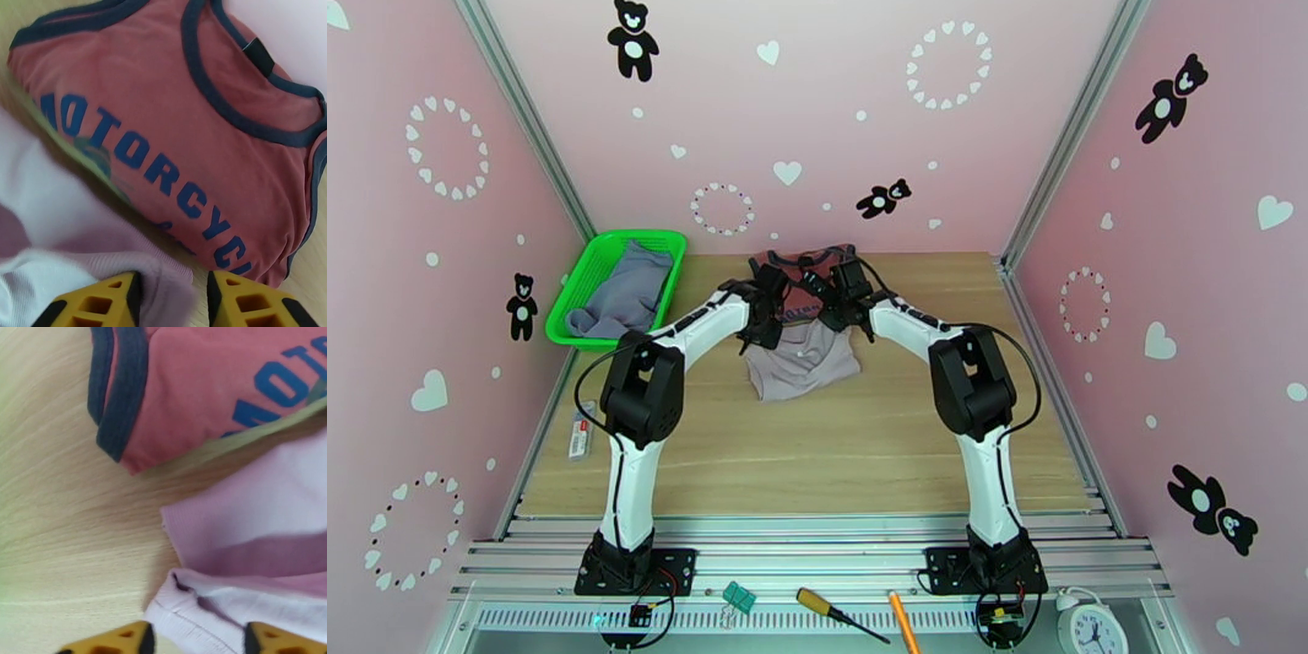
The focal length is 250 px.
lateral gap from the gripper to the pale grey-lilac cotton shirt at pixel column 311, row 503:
Right: 2 inches
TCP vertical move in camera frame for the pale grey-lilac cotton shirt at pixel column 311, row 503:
Up
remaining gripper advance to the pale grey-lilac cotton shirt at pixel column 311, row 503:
2 inches
